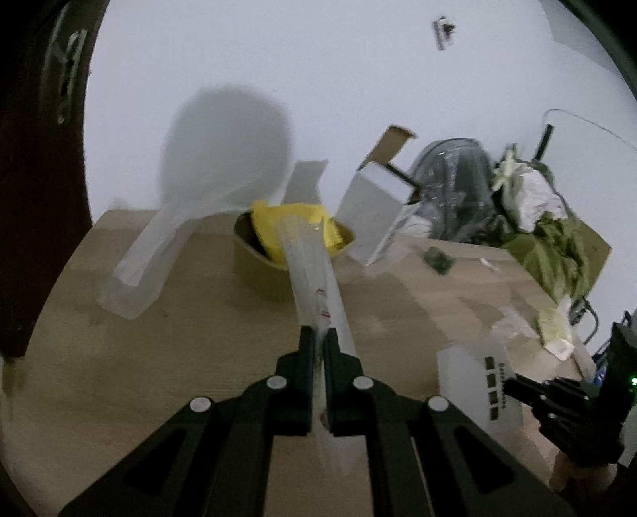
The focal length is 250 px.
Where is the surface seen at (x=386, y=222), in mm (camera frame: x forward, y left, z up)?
(337, -104, 69)

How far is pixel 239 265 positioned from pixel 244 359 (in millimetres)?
117

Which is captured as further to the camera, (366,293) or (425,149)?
(425,149)

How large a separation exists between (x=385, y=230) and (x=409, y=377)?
0.673ft

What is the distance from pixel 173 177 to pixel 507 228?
44.48 inches

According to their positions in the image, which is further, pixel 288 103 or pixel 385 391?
pixel 288 103

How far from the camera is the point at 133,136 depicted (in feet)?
1.02

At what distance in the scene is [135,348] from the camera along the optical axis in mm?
177

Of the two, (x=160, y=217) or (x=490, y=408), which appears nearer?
(x=490, y=408)

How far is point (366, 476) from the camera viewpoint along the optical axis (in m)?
0.15

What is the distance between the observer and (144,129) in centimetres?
31.7

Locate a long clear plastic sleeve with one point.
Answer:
(315,275)

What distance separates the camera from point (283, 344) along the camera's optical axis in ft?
0.78

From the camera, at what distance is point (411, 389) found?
22.9cm

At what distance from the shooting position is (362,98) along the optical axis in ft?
1.63

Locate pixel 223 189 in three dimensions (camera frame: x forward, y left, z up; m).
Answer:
(0.492, 0.200, 0.179)

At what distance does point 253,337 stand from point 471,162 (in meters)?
0.88

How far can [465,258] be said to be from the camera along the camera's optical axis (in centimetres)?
54.8
